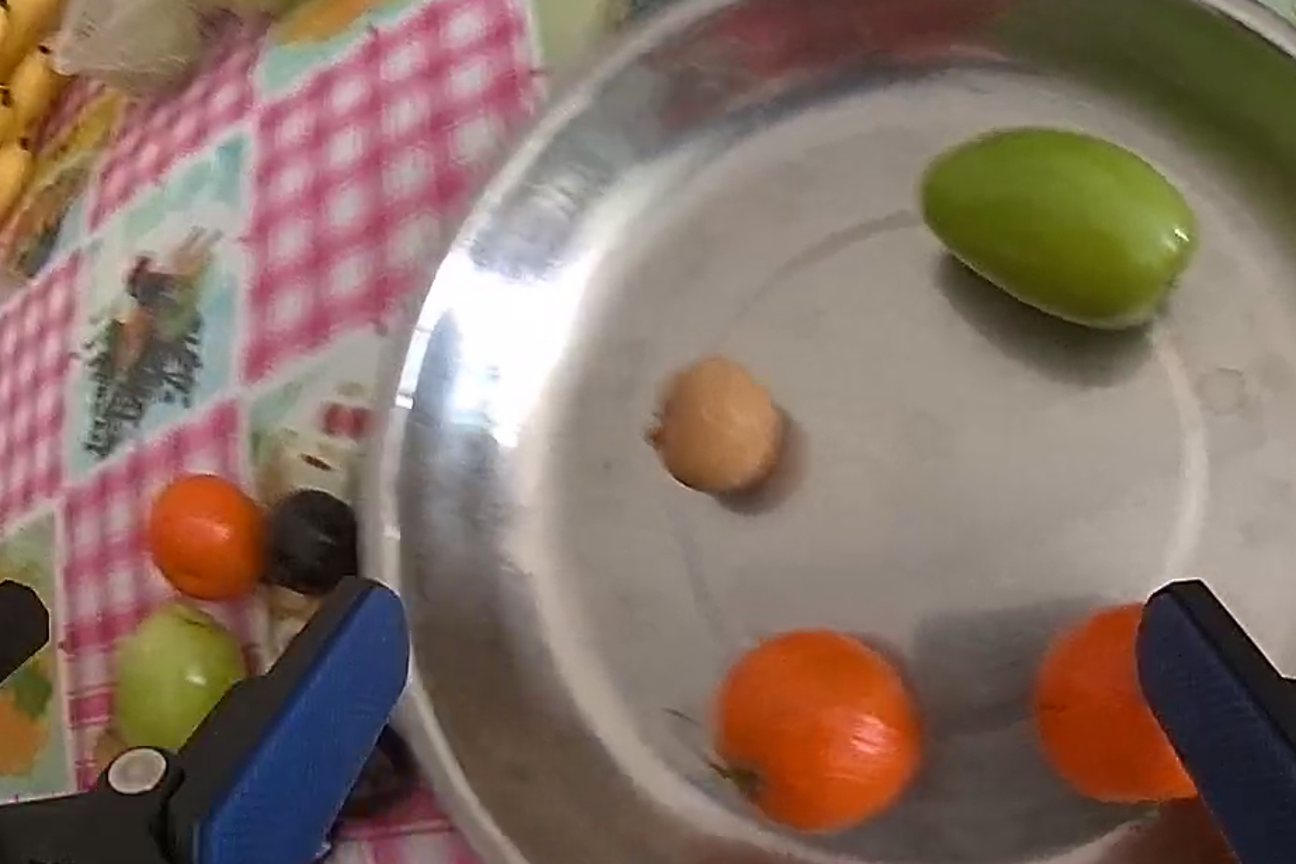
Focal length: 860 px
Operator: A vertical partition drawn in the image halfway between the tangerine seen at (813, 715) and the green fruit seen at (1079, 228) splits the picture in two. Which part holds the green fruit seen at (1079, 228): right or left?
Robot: right
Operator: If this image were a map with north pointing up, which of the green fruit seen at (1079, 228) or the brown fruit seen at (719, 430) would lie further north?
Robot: the green fruit
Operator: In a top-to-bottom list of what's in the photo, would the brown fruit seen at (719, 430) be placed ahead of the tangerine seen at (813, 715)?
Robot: yes
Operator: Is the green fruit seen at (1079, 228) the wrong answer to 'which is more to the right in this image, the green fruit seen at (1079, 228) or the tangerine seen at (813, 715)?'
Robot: no
